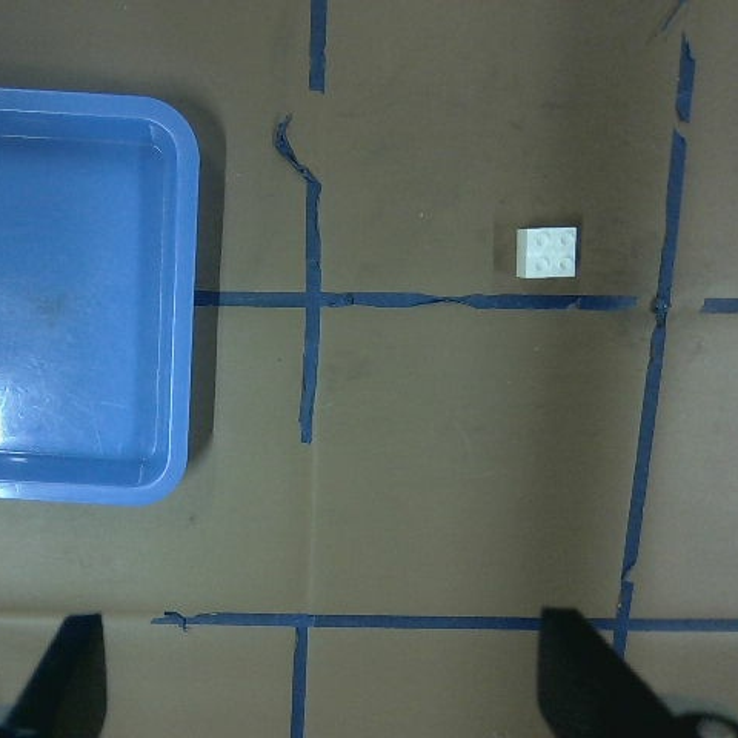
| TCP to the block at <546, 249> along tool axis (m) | 0.308 |
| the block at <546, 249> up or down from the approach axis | up |
